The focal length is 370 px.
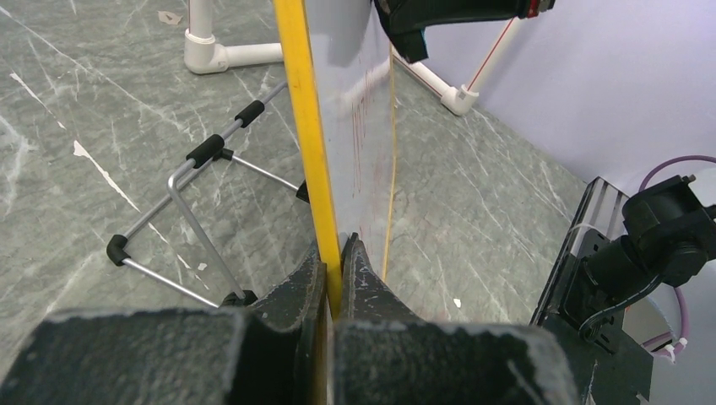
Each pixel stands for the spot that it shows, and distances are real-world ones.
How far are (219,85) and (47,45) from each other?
18.1cm

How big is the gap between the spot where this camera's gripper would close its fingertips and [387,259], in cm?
23.0

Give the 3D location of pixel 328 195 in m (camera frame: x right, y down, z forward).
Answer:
(-0.008, -0.003, 0.109)

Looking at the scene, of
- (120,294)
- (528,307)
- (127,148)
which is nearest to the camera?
(120,294)

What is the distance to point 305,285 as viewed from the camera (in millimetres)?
94

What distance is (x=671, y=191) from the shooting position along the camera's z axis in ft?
1.228

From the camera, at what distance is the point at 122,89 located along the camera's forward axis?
39.7cm

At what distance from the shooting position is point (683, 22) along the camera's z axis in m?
0.515

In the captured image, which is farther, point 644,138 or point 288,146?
point 644,138

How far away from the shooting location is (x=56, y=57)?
0.393 meters

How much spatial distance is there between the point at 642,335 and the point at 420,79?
1.634 feet

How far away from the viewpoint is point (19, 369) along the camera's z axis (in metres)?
0.031

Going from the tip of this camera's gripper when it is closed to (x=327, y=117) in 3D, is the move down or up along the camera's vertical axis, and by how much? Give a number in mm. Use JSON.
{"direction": "up", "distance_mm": 43}

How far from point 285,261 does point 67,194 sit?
0.188 metres

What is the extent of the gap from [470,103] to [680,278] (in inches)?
14.68

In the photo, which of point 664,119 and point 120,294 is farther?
point 664,119

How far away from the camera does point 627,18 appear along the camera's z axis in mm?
548

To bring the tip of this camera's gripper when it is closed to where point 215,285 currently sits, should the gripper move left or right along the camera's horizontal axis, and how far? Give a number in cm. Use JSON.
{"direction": "left", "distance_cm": 10.8}

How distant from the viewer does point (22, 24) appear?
407mm

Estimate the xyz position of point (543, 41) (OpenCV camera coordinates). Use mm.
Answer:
(324, -284, 628)

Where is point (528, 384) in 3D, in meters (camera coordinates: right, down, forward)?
(0.014, 0.015, 0.030)

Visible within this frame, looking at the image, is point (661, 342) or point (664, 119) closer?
point (661, 342)

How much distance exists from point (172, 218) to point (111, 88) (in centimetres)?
19.0

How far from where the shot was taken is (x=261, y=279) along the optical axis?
1.022 feet

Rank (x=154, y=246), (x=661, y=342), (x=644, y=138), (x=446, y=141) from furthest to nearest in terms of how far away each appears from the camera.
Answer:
(x=644, y=138)
(x=446, y=141)
(x=661, y=342)
(x=154, y=246)

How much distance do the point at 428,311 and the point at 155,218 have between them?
26.2 cm

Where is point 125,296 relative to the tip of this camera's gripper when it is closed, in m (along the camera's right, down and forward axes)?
(-0.164, 0.050, 0.116)
